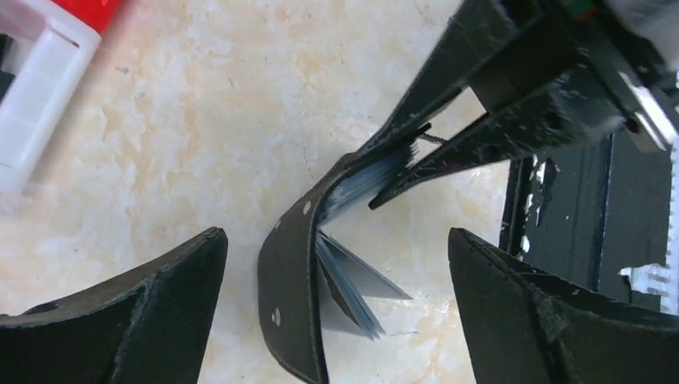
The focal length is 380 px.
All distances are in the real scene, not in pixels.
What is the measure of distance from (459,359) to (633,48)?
0.231m

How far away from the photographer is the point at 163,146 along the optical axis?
0.278 meters

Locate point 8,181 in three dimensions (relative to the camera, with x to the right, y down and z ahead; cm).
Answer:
(-20.4, -0.6, 23.0)

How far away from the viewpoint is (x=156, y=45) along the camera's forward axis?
0.293 meters

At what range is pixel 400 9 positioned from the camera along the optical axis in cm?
32.3

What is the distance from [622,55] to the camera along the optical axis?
10.7 centimetres

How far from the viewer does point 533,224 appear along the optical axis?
295 mm

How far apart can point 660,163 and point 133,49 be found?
0.432 meters

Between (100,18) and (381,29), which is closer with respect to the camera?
(100,18)

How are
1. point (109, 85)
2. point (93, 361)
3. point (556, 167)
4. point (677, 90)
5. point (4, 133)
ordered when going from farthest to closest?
point (556, 167) → point (109, 85) → point (4, 133) → point (677, 90) → point (93, 361)

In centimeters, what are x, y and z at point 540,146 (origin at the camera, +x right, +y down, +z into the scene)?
(6.7, -1.5, 12.7)

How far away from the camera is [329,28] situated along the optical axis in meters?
0.312

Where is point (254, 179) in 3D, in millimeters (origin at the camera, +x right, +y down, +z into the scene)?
(-63, -9, 281)

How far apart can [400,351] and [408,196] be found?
0.112m

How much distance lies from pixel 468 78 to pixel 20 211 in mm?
298

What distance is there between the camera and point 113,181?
269mm

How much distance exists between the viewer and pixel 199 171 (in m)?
0.277

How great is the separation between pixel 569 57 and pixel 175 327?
0.443ft

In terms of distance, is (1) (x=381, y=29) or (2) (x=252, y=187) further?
(1) (x=381, y=29)

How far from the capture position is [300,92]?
29.8 centimetres

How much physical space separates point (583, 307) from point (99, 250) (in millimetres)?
282

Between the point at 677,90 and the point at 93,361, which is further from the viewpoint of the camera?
the point at 677,90

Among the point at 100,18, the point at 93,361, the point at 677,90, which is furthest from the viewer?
the point at 100,18
